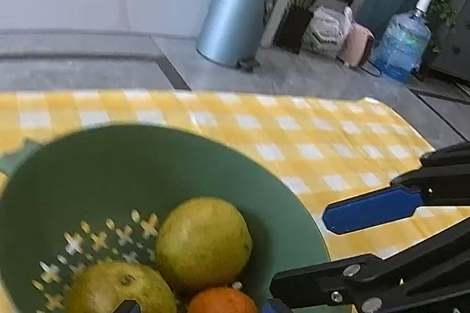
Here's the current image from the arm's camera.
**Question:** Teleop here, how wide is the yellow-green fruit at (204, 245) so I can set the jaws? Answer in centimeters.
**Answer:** I'd estimate 6.4 cm.

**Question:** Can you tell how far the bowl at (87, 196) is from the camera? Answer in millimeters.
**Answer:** Approximately 294 mm.

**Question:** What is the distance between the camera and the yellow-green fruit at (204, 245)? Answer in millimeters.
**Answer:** Somewhere near 269 mm.

